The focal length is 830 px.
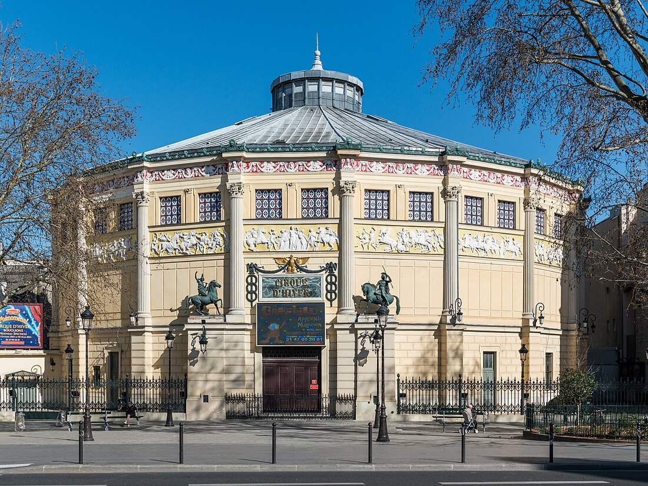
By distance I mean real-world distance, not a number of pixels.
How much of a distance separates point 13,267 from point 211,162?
10810mm

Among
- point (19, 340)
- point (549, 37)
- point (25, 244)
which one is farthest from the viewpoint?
point (19, 340)

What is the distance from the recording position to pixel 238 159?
41531mm

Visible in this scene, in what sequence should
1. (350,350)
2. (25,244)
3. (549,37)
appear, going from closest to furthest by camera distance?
(549,37) < (25,244) < (350,350)

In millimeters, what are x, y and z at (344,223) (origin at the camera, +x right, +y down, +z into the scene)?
(1000, -956, 41000)

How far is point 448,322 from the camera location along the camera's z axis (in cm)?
4191

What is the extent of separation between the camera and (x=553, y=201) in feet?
156

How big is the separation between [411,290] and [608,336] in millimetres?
26684

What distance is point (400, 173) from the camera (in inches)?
1671

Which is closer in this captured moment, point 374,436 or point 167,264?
point 374,436

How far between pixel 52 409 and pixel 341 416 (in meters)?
15.4

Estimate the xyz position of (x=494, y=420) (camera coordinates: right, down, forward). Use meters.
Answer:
(7.62, 7.95, 37.25)

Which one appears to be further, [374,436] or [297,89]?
[297,89]

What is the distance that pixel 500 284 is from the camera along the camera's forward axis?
44.3 metres

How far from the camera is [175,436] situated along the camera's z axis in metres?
29.9

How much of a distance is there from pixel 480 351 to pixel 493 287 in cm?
347

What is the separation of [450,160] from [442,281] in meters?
6.21

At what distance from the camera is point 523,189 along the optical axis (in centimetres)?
4538

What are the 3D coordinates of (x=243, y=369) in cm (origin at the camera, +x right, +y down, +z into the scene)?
(-390, 607, 4016)

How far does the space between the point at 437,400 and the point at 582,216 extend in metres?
18.0

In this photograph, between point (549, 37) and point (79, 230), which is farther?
point (79, 230)

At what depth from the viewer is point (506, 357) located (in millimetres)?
44344

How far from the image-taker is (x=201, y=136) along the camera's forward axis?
172 feet
